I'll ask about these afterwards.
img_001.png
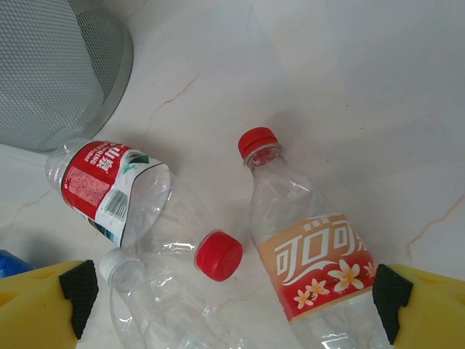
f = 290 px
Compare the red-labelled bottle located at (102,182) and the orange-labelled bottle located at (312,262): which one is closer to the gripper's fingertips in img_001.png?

The orange-labelled bottle.

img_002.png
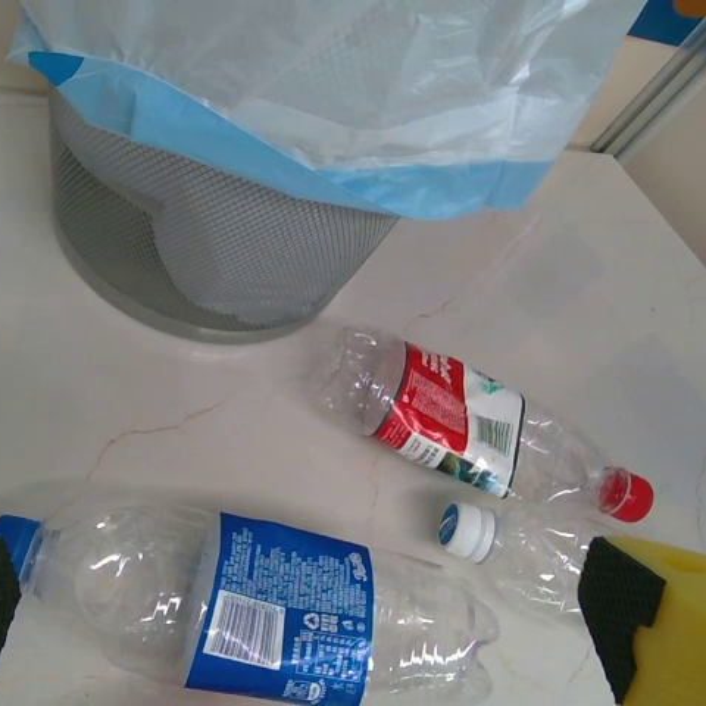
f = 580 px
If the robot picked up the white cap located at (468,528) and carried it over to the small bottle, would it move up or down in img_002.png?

Up.

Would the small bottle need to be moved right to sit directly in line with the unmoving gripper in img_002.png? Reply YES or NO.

NO.

